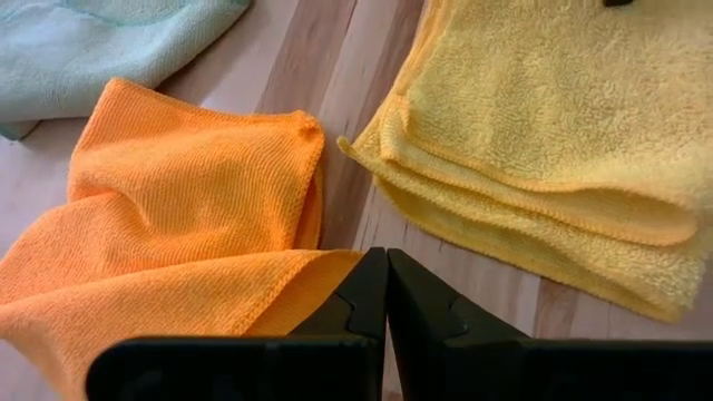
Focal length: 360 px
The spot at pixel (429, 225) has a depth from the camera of 182 mm.
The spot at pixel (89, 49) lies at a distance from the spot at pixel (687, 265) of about 370 mm.
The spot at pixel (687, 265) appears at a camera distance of 150 mm.
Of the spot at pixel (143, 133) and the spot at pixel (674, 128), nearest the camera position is the spot at pixel (674, 128).
